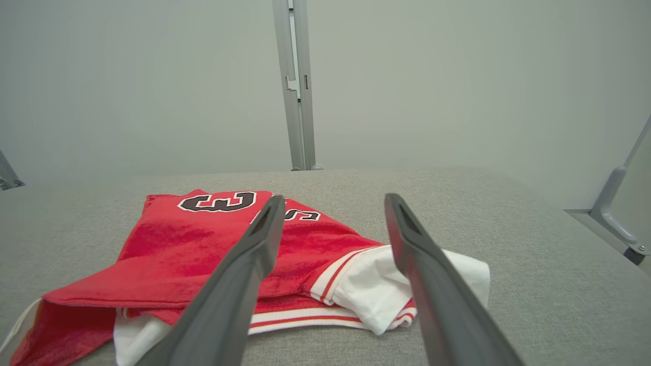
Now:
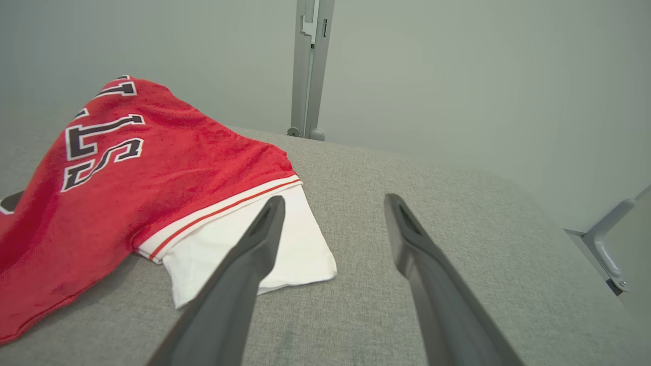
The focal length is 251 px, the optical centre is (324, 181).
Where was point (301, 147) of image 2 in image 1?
[304, 176]
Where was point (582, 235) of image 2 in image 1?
[588, 211]
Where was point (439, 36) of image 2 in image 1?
[400, 68]
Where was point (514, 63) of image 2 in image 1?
[469, 75]
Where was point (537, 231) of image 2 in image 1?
[517, 201]
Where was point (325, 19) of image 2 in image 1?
[305, 75]
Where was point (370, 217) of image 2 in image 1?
[369, 214]
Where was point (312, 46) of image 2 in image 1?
[299, 100]
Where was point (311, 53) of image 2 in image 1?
[298, 106]
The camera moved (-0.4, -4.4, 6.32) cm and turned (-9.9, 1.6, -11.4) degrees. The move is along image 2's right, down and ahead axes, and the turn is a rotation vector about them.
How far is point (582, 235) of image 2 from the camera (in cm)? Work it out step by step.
Match in image 1: (588, 211)
Lens distortion: too large to triangulate
Depth by eye ≈ 79.9 cm
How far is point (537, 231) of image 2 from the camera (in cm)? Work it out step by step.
Match in image 1: (517, 201)
Lens distortion: small
With the camera's turn undone = (517, 201) rotated by (9.9, -1.6, 11.4) degrees = (501, 194)
Disparity in y = 194 − 231 = -37 px
Pixels from centre = 194 − 181 = 13 px
Depth = (focal length × move down − pixels from centre × move ahead) ÷ disparity = (251 × (-4.4) − 13 × 6.32) ÷ (-37) = (-1104.4 − 82.16) ÷ (-37) = -1186.56 ÷ (-37) = 32.1 cm
